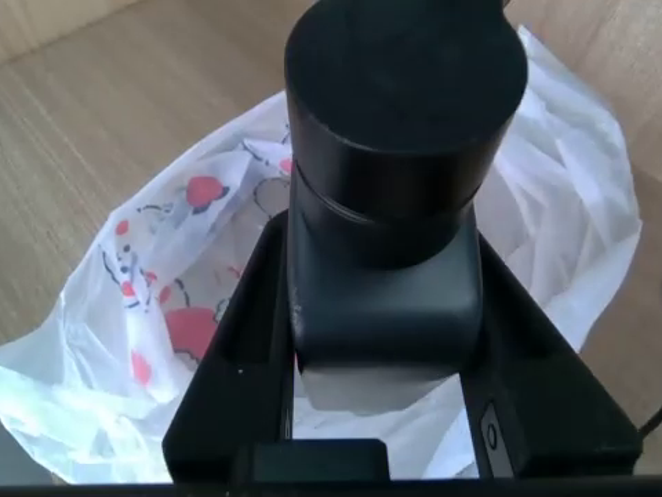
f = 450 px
What's the depth of the spot at 527,305 in this frame? Answer in a sentence. The distance from the camera to the spot at 527,305 comes out to 0.090 m.
distance from camera to the spot at 619,352? Answer in a sentence. In camera coordinates, the spot at 619,352 has a depth of 0.295 m.
how far away is the spot at 604,431 from the camera in this shot
Answer in a sentence. The distance from the camera to the spot at 604,431 comes out to 0.068 m.
depth of the spot at 175,61
Answer in a sentence. The distance from the camera to the spot at 175,61 is 0.430 m.
How far from the camera would you say the spot at 210,372 is? Answer in a sentence. In this image, the depth of the spot at 210,372 is roughly 0.078 m.
